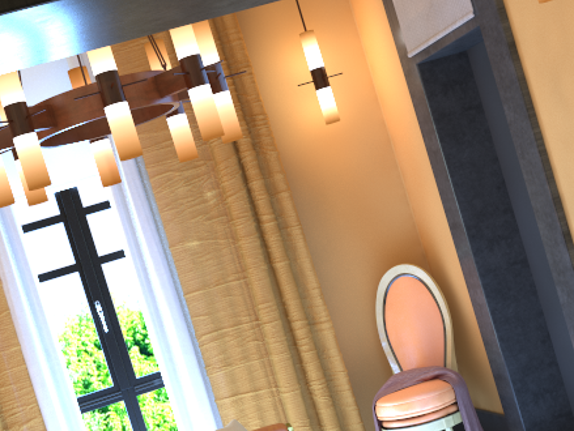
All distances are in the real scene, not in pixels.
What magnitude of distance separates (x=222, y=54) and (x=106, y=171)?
167 cm

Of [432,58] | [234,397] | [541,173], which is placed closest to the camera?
[541,173]

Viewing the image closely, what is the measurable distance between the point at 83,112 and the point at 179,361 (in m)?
2.37

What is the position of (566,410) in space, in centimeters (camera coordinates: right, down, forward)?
(149, 104, 618)

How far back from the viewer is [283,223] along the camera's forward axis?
6.59 metres

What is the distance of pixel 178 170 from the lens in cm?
647

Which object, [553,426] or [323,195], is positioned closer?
[553,426]

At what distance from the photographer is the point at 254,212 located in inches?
258

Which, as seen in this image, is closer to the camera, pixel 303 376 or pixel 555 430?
pixel 555 430

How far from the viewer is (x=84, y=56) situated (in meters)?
6.47

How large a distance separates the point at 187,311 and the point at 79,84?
1843mm

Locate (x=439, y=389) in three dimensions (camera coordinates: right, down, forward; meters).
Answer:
(0.81, 0.93, 6.15)

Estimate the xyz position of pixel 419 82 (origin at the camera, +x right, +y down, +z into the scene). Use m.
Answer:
(0.69, -0.69, 6.17)

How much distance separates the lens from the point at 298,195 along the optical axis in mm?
6772

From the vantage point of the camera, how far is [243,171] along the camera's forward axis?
6.55m

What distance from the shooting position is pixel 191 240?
6460 millimetres

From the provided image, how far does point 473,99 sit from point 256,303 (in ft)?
5.31

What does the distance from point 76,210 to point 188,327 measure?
964 mm

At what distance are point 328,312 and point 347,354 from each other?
269 mm

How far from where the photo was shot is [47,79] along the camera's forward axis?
6724 mm

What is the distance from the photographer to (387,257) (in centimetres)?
686

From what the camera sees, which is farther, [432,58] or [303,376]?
[303,376]

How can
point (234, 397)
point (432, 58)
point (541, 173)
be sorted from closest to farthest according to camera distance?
point (541, 173) → point (432, 58) → point (234, 397)
